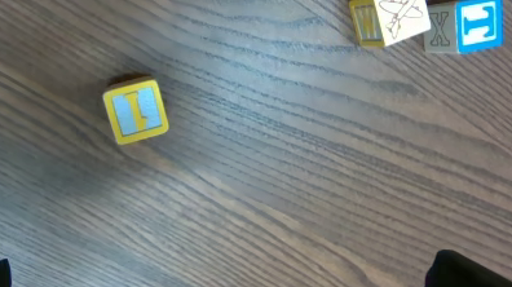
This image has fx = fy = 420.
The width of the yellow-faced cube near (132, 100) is 3.0 cm.
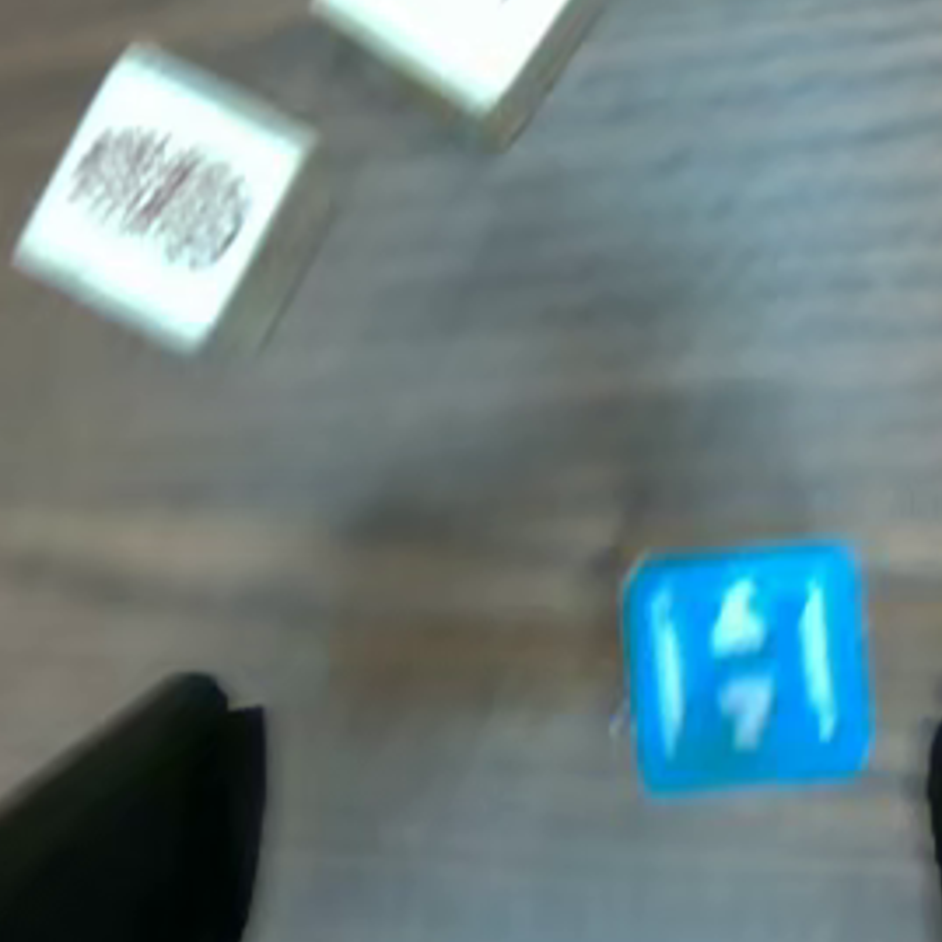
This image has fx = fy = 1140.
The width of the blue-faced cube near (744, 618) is 3.0 cm.
